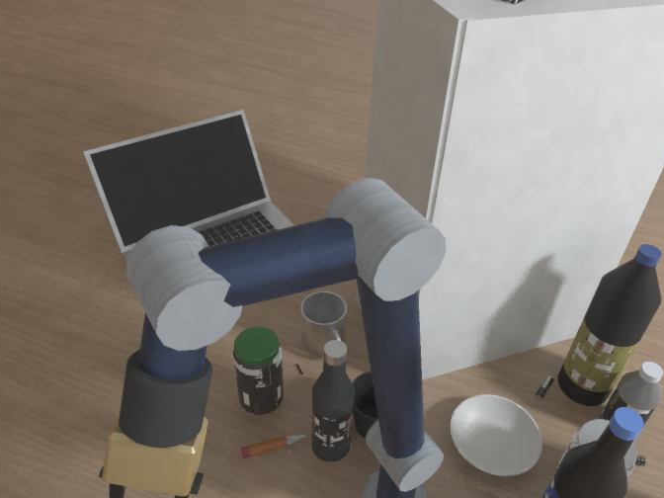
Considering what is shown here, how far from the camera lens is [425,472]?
72.6cm

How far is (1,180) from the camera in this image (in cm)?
142.9

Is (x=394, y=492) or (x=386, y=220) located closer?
(x=386, y=220)

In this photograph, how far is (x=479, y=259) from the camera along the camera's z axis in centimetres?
85.6

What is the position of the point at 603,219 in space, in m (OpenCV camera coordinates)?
(0.419, -0.045, 0.893)

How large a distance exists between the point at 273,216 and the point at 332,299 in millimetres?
344

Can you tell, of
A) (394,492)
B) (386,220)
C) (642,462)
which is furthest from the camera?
(642,462)

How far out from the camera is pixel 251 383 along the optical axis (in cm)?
89.8

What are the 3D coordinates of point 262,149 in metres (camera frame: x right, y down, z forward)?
(-0.185, -0.264, 1.570)

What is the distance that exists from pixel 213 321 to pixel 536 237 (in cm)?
57.1

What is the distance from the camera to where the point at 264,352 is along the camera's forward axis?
0.875m

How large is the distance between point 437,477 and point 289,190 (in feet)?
2.568

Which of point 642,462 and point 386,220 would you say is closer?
point 386,220

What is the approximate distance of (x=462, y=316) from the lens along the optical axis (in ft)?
3.066

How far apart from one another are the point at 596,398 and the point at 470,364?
21.2cm

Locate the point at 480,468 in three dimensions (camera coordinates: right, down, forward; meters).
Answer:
(0.219, 0.324, 0.859)

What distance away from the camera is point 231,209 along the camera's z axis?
4.379 feet

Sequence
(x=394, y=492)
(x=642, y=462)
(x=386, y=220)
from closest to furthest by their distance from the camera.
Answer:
(x=386, y=220)
(x=394, y=492)
(x=642, y=462)

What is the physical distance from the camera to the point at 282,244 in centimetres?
45.0

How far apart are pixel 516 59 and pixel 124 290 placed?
0.848 meters

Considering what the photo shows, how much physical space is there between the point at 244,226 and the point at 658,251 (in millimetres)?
818

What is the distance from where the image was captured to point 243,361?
0.873 meters
